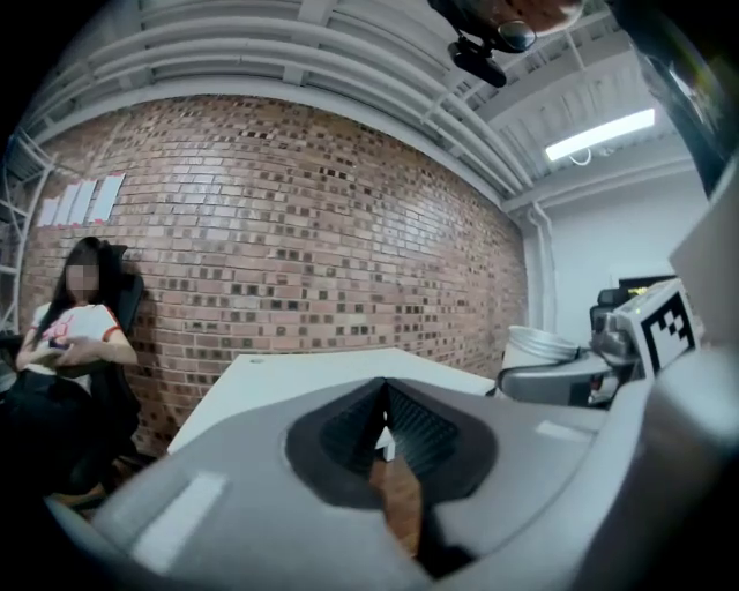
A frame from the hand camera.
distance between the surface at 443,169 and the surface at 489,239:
82cm.
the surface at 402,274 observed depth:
100cm.
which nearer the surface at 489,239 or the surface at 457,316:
The surface at 457,316.
